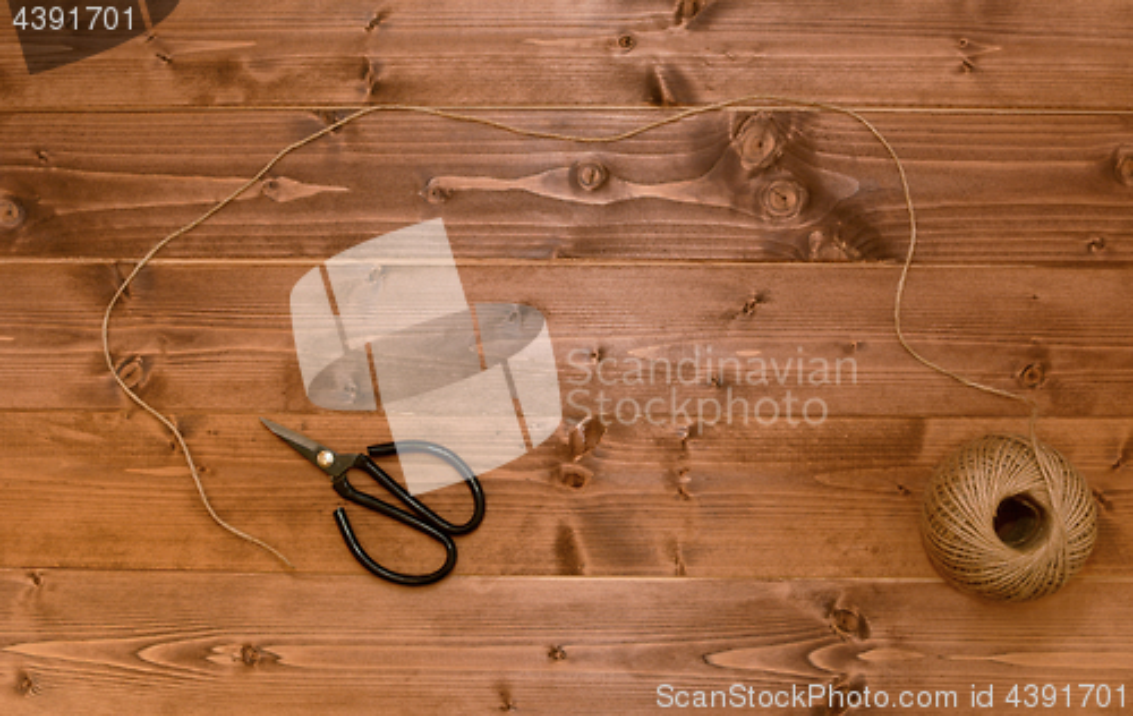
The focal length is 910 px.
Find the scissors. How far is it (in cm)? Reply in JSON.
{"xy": [395, 488], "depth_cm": 55.2}
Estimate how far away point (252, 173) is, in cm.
59.4
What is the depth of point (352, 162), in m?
0.591
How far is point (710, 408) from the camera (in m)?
0.577
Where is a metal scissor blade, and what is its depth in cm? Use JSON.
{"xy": [297, 440], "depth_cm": 55.4}
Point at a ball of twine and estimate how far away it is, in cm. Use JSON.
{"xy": [1007, 520], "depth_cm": 55.3}
